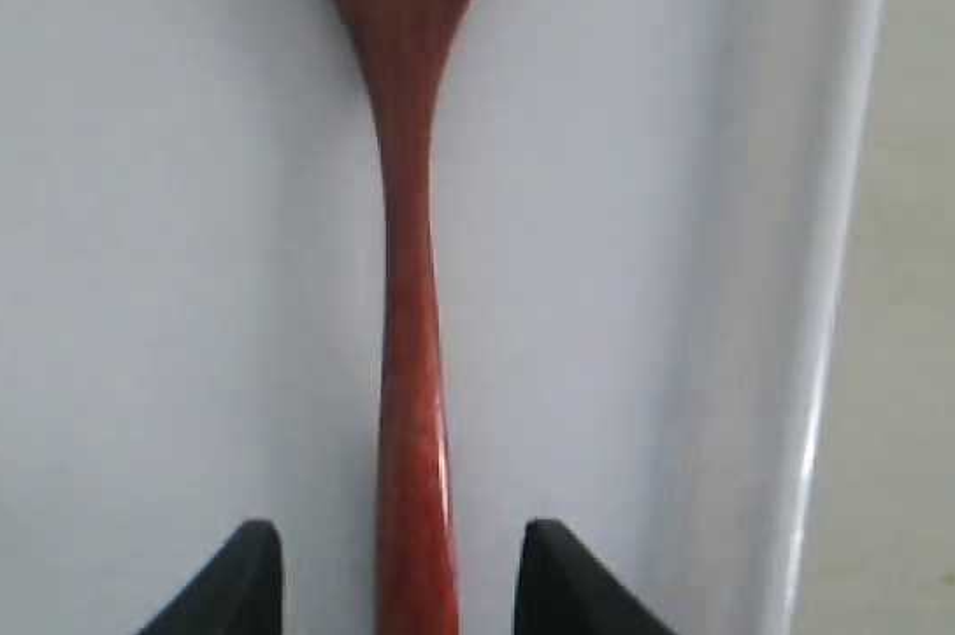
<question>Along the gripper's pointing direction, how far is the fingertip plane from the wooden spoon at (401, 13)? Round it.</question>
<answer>8cm.</answer>
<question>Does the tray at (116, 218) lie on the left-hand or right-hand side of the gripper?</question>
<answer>Left.</answer>
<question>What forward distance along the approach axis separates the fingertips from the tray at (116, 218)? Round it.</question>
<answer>8cm.</answer>
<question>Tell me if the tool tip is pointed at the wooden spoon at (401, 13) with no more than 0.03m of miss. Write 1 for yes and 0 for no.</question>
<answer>0</answer>
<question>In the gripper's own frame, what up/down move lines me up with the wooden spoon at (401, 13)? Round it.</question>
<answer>Up: 7cm.</answer>
